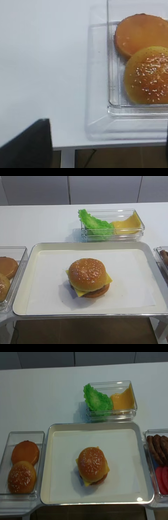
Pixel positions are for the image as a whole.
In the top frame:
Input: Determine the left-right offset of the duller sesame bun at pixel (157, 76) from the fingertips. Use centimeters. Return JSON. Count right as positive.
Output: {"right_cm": 6.4}
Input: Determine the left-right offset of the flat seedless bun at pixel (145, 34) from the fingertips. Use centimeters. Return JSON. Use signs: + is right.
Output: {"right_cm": 6.2}
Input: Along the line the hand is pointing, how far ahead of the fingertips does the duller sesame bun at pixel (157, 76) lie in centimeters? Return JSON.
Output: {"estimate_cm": 18.0}
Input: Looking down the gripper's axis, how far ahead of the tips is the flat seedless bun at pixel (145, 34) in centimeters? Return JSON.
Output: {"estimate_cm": 27.6}
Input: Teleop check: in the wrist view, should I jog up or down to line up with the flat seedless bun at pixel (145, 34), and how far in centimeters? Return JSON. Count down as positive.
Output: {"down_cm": -1.0}
